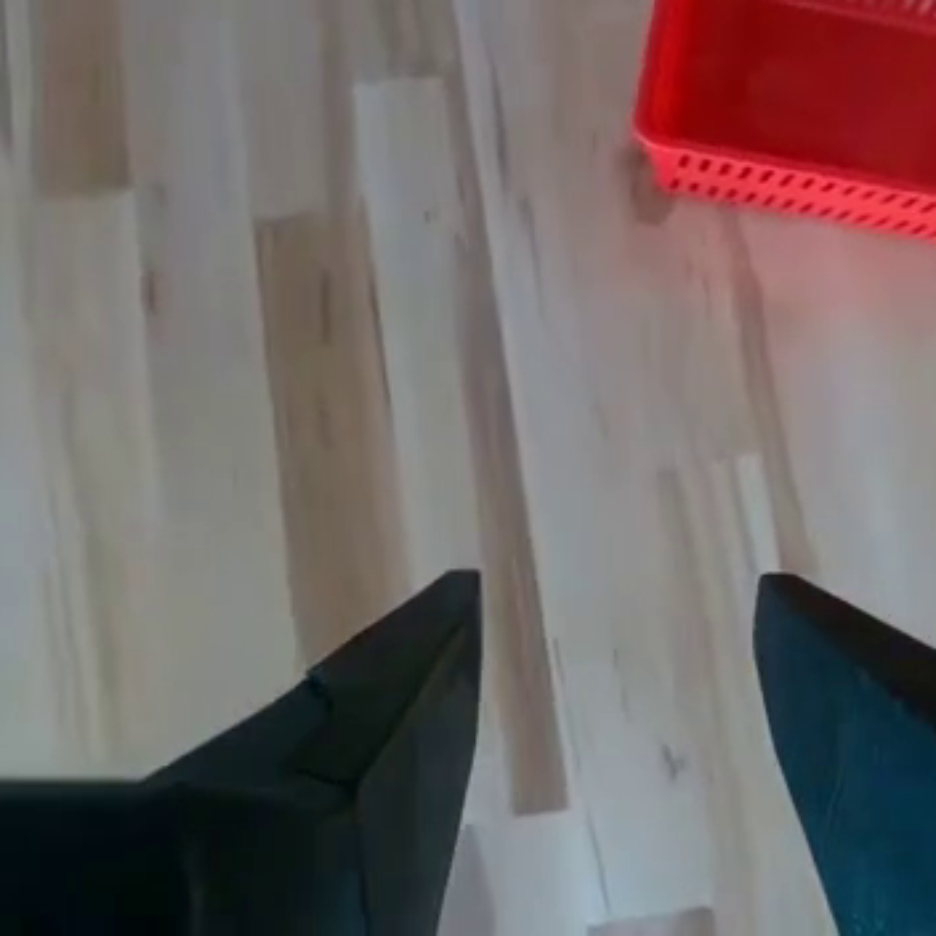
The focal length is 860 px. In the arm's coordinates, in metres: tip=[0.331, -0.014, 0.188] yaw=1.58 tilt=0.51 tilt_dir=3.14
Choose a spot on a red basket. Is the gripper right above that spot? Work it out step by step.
Red basket: pixel (878, 102)
Where the gripper would land: (584, 611)
Gap right in the image ≈ 0.118 m
Gap up in the image ≈ 0.196 m
Image right, in the arm's axes = (cos(yaw), sin(yaw)) = (cos(1.58), sin(1.58)) = (-0.009, 1.000)
Image up, in the arm's axes = (-sin(yaw), cos(yaw)) = (-1.000, -0.009)
Move = gap right × image right + gap up × image up = 0.118 × (-0.009, 1.000) + 0.196 × (-1.000, -0.009) = (-0.197, 0.116) m
Target = tip + move = (0.331, -0.014) + (-0.197, 0.116) = (0.134, 0.102) m
Distance to move = √((-0.197)² + 0.116²) = 0.229 m
Lined up (within 0.02 m)? 0.229 ≥ 0.02, so no
